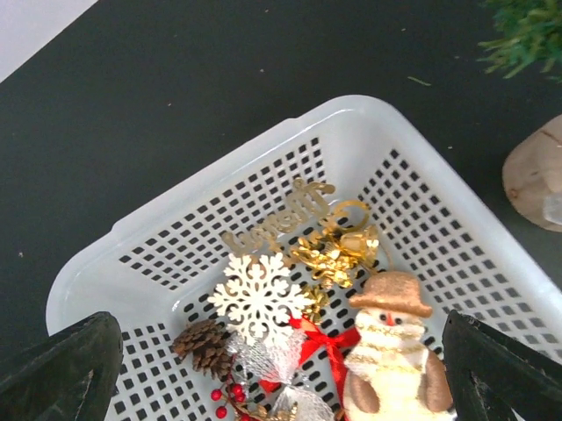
the surface at (460, 327) → the surface at (411, 171) length (centimetres):
16.4
the surface at (167, 167) vs the surface at (460, 327) closest:
surface at (460, 327)
the surface at (291, 65) depth value (centimetres):
37.5
depth reading for the surface at (381, 242) (centimetres):
30.4
